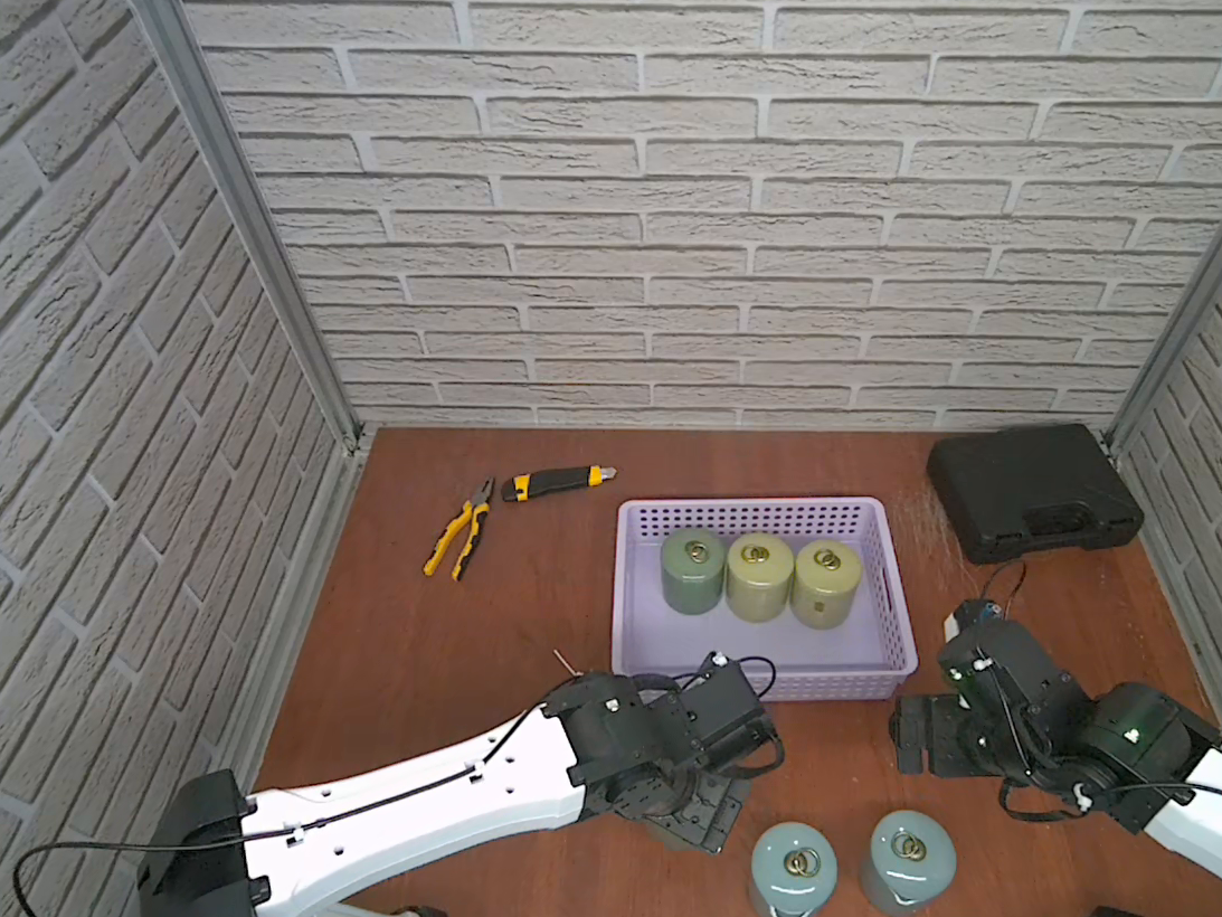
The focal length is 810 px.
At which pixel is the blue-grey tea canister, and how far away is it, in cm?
(796, 867), 74.6 cm
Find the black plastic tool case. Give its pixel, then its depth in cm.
(1004, 495), 107.3 cm
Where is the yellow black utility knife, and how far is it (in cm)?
(522, 488), 113.8 cm
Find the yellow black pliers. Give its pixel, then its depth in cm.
(477, 508), 111.7 cm
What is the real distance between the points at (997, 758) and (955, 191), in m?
0.680
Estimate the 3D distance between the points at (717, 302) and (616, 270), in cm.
14.1
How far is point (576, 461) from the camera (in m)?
1.191
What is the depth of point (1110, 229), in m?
1.007
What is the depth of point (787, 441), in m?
1.222
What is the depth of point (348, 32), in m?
0.836
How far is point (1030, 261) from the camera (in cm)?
104.5
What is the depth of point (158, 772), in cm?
84.2
